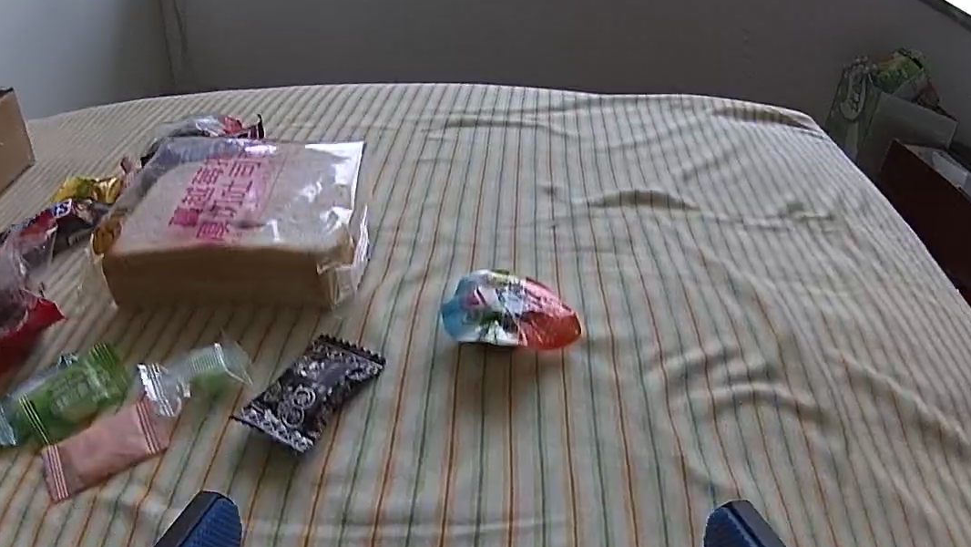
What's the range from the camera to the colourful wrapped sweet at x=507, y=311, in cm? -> I'd say 18.9 cm.
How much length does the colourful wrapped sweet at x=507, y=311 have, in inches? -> Roughly 1.9 in at its longest.
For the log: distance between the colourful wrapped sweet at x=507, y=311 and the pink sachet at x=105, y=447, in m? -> It comes to 0.145 m.
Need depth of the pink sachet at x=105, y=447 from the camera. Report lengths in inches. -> 6.1 in from the camera.
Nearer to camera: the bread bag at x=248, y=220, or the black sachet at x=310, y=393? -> Should be the black sachet.
